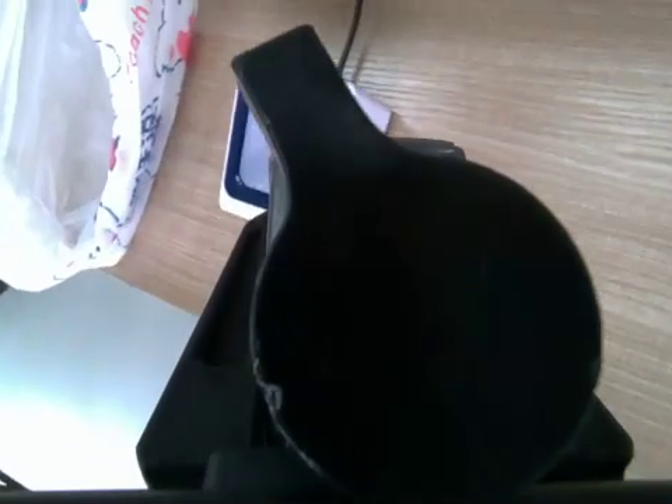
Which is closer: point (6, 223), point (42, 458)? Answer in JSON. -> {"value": "point (6, 223)"}
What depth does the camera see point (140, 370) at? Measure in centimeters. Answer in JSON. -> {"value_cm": 141.8}
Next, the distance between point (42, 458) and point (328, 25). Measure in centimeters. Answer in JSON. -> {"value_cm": 187.1}
